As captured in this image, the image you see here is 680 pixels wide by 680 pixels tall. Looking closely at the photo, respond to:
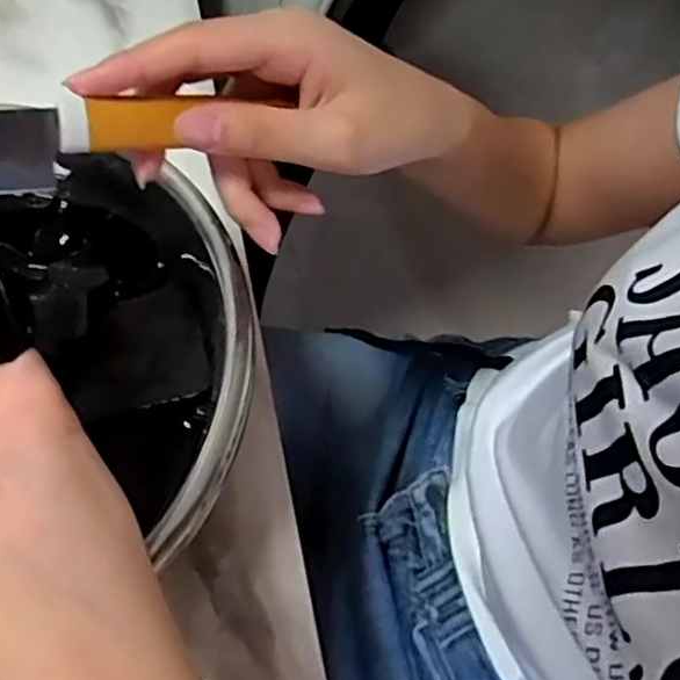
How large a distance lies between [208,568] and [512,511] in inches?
6.45

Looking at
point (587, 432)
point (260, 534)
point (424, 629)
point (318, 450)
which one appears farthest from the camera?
point (318, 450)

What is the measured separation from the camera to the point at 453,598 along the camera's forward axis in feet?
1.599

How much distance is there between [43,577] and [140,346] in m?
0.266

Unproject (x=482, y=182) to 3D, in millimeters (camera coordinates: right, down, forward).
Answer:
(75, -87, 390)

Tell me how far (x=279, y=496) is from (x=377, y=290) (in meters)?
0.794

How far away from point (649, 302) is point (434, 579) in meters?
0.273

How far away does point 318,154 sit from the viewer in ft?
0.780

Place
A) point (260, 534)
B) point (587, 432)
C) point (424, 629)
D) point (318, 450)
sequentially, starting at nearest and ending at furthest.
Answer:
1. point (587, 432)
2. point (260, 534)
3. point (424, 629)
4. point (318, 450)

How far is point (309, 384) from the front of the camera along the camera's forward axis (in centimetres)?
63.2

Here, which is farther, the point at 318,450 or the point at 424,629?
the point at 318,450

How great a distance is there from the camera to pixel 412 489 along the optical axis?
53.0cm

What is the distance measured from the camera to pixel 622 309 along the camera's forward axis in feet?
0.974

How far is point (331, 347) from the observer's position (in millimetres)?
667

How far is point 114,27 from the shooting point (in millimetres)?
491

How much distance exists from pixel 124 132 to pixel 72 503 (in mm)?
114

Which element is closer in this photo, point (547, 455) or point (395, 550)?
point (547, 455)

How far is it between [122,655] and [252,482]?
175 mm

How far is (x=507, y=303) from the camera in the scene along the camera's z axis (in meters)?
1.179

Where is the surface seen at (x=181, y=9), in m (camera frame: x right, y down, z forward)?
(-0.123, -0.255, 0.507)

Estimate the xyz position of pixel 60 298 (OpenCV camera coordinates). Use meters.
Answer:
(-0.133, -0.020, 0.328)

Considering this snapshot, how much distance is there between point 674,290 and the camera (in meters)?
0.283
